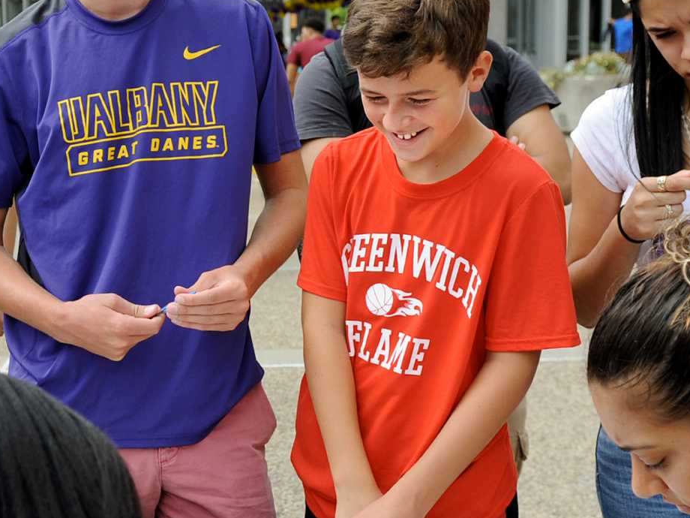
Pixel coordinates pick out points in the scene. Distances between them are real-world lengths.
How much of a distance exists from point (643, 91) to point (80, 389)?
120cm

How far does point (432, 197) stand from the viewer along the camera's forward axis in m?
2.23

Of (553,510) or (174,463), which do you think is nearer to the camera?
(174,463)

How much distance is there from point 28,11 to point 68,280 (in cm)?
53

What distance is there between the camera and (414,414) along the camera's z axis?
2.22 metres

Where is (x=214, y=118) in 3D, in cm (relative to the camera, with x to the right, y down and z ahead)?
(-25, -27, 235)

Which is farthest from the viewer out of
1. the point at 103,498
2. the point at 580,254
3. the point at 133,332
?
the point at 580,254

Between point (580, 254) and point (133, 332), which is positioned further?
point (580, 254)

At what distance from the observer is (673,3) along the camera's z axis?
7.42 feet

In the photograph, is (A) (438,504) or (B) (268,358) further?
(B) (268,358)

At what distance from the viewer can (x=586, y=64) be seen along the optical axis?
62.0 feet

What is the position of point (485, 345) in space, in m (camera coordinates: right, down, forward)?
(0.24, 0.15, 2.23)

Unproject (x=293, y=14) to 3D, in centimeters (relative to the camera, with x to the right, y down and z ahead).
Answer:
(-122, -574, 2929)

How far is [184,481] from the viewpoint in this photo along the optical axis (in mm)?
2330

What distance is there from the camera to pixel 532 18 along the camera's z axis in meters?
27.3

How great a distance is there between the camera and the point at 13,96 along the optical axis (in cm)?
232

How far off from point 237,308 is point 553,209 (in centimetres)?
57

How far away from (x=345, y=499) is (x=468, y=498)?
0.24m

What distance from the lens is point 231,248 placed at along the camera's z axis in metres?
2.39

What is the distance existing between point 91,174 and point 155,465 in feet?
1.85

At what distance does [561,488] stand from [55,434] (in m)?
4.03

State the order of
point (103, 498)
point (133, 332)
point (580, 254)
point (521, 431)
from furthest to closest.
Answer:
point (521, 431) > point (580, 254) > point (133, 332) > point (103, 498)

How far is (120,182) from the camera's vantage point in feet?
7.54
